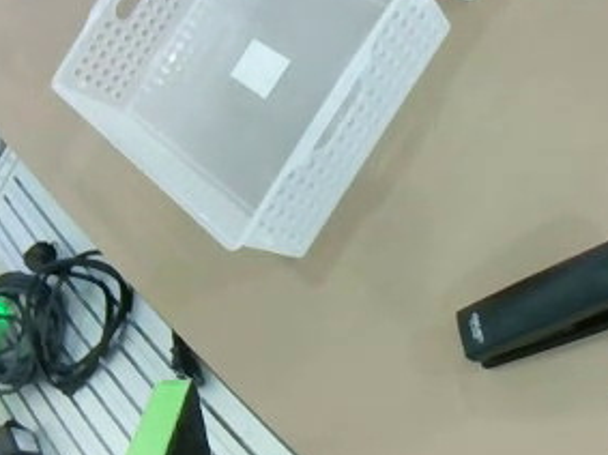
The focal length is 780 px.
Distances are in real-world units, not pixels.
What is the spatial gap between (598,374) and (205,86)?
39.5 centimetres

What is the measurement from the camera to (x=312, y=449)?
492mm

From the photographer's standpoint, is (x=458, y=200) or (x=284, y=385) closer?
(x=458, y=200)

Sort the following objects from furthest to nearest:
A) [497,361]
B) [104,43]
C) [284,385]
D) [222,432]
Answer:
1. [222,432]
2. [104,43]
3. [284,385]
4. [497,361]

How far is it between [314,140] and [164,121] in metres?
0.23

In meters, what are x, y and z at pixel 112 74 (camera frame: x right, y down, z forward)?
(-0.172, -0.134, 0.674)

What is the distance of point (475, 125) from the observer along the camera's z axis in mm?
485

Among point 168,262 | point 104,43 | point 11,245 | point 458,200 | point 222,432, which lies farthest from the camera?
point 11,245

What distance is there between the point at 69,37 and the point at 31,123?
9.9 cm

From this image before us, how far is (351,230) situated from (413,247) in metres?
0.05

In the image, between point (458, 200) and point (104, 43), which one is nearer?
point (458, 200)

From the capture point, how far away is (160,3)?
668 millimetres

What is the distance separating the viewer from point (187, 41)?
0.67m

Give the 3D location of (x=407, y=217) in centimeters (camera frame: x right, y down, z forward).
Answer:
(6.6, -0.6, 49.7)

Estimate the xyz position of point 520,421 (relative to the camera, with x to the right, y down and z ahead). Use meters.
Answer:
(0.119, 0.111, 0.419)

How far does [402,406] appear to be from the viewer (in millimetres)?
464

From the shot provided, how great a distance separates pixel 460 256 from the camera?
1.532ft

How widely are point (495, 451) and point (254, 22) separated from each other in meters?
0.39

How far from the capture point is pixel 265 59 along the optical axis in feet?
2.00

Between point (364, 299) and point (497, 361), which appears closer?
point (497, 361)

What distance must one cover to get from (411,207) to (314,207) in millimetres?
64

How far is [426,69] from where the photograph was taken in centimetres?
51.9

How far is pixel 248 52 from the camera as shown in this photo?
2.041 ft
